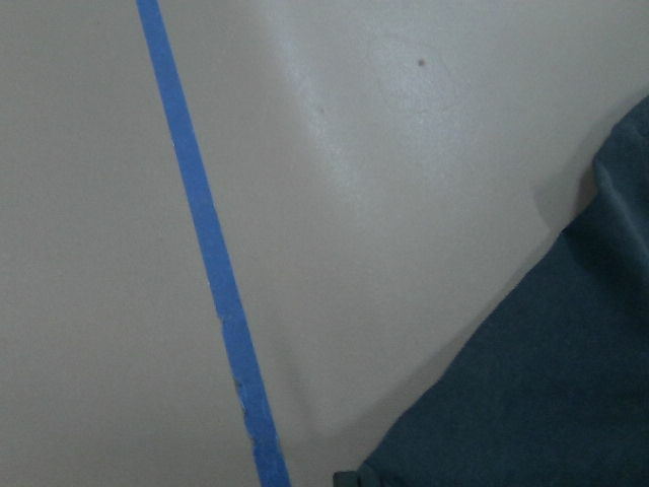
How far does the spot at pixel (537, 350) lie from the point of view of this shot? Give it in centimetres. 19.2 centimetres
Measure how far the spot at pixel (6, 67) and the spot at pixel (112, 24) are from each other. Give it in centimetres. 5.0 centimetres
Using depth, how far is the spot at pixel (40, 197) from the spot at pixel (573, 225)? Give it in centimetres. 22.6 centimetres
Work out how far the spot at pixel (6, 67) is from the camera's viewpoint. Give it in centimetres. 20.8 centimetres
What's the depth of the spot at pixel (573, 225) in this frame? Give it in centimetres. 20.8 centimetres
